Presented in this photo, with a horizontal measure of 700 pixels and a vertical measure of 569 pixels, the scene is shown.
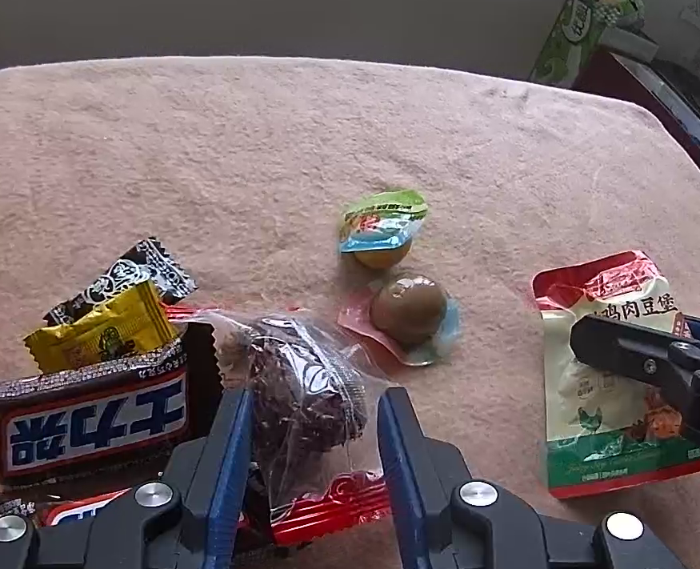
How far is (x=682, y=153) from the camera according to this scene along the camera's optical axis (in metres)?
0.385

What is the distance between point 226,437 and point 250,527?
28 mm

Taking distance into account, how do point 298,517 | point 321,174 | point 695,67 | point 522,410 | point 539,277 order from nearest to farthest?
1. point 298,517
2. point 522,410
3. point 539,277
4. point 321,174
5. point 695,67

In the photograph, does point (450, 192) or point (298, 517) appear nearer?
point (298, 517)

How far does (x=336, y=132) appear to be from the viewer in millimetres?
250

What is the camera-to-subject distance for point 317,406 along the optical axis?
117 mm

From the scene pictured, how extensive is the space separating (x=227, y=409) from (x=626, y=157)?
365mm

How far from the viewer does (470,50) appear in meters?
0.832

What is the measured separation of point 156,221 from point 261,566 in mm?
134

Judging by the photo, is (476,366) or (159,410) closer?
(159,410)

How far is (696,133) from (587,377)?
867 millimetres

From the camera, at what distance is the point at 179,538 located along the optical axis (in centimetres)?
7.1

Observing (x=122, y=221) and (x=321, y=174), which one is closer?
(x=122, y=221)

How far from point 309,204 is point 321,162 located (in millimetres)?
31

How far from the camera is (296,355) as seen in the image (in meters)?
0.125

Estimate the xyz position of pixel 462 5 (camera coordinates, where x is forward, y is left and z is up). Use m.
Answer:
(0.743, -0.204, 0.483)

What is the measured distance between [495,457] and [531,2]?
89.2cm

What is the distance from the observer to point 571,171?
29.7 cm

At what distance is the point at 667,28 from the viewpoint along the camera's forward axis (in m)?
0.879

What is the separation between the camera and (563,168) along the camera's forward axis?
0.296m

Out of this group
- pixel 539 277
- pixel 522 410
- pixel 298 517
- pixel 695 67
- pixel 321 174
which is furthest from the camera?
pixel 695 67

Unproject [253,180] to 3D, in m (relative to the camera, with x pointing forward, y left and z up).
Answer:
(0.212, 0.043, 0.046)

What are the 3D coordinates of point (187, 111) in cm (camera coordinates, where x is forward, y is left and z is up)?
(23.1, 8.2, 8.9)
